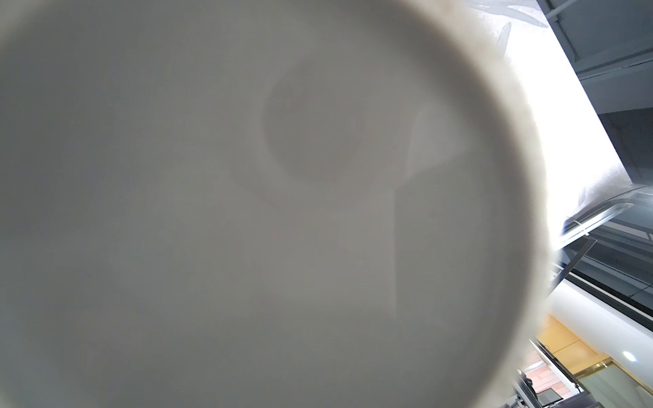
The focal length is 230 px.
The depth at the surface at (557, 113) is 618 millimetres.
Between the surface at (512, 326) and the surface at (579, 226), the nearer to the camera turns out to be the surface at (512, 326).
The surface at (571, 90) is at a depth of 601 millimetres.
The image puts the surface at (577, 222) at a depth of 661 millimetres.
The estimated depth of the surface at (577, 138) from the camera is 627 millimetres.
